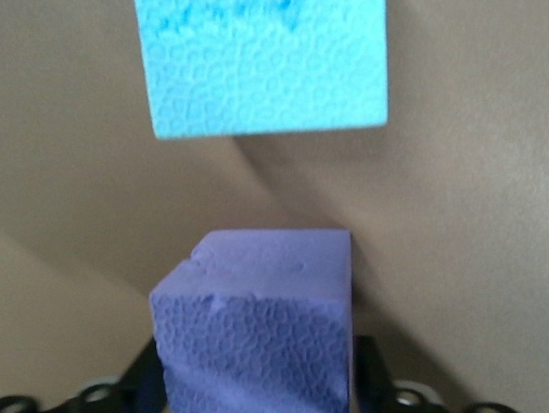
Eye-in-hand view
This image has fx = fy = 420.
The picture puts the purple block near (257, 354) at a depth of 0.122 m.
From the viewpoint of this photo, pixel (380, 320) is 0.180 m away.
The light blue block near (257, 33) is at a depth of 0.098 m.
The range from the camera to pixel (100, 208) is 0.188 m.
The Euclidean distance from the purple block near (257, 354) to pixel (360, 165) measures 0.081 m.
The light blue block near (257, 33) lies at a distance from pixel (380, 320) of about 0.131 m.
